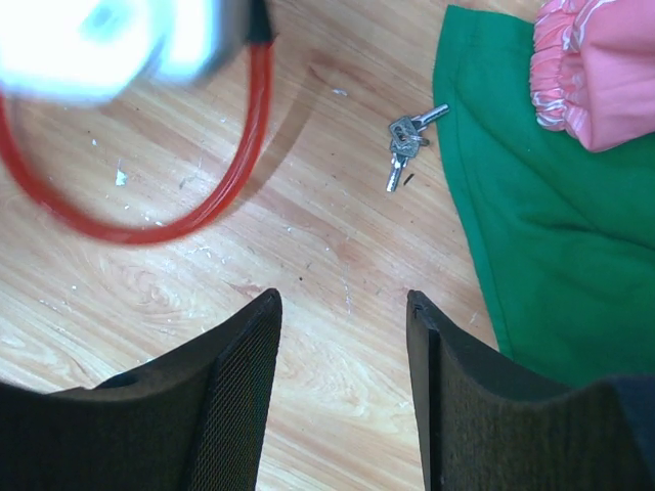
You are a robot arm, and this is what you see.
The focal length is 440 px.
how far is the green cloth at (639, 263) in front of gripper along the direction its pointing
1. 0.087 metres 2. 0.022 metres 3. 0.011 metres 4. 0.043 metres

1

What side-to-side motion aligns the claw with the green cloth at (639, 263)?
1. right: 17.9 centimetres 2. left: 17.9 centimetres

1

